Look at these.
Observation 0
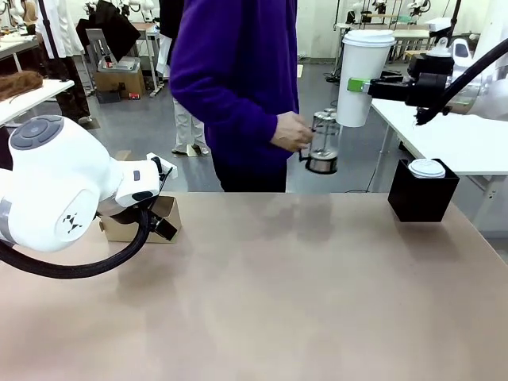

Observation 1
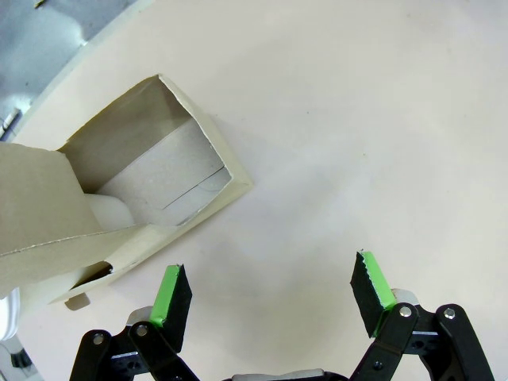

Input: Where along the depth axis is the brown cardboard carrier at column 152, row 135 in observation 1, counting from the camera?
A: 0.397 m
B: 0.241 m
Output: B
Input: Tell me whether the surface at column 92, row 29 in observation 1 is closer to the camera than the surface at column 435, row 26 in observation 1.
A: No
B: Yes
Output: A
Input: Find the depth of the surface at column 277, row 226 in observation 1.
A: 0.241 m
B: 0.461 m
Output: A
